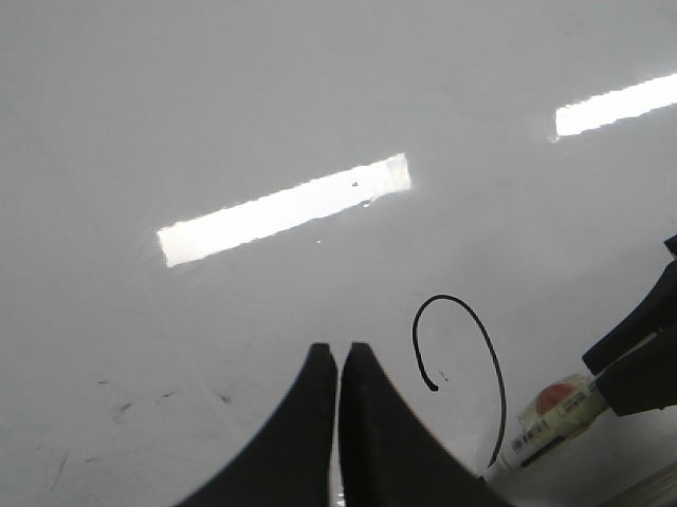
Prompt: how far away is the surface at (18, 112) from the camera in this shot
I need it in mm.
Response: Approximately 341 millimeters.

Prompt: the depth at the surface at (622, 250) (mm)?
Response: The depth is 402 millimeters.

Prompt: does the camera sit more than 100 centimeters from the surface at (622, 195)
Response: no

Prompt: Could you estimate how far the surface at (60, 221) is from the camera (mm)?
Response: Roughly 314 millimeters.

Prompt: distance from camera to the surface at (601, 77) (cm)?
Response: Maybe 49.2 centimeters.

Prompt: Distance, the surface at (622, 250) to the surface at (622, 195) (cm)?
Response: Best guess: 5.3 centimeters.

